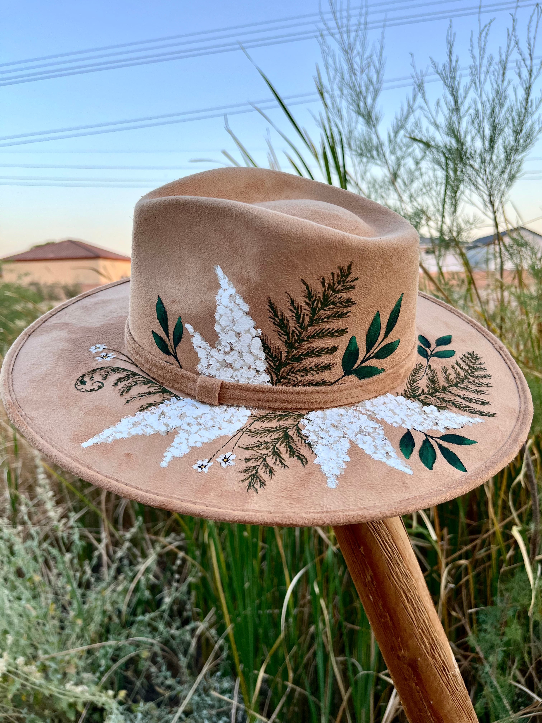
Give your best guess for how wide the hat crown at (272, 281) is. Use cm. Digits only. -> 18.4
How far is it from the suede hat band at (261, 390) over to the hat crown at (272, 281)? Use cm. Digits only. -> 7.0
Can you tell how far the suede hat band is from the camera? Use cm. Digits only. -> 38.2
